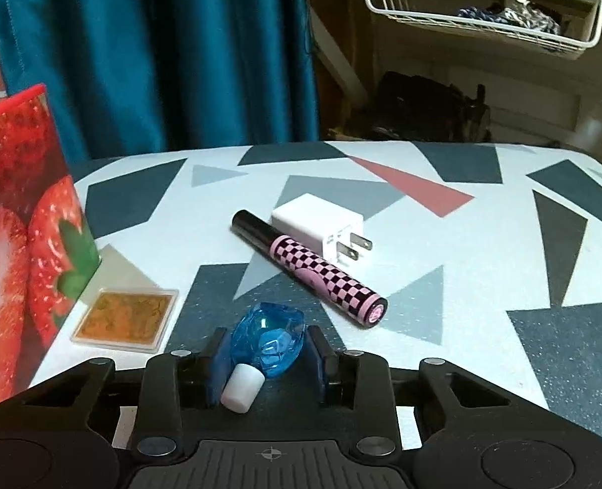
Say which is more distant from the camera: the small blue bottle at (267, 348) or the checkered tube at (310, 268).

The checkered tube.

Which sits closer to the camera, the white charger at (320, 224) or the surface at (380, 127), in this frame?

The white charger at (320, 224).

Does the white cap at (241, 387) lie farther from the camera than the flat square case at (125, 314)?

No.

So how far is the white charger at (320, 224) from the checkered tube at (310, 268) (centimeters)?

3.1 cm.

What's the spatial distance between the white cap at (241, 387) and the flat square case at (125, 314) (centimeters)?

11.1 cm.

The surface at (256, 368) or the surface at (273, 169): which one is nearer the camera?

The surface at (256, 368).

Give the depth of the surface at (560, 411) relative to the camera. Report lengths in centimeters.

13.0 cm.

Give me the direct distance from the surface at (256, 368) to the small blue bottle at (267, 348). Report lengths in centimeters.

0.9 cm.

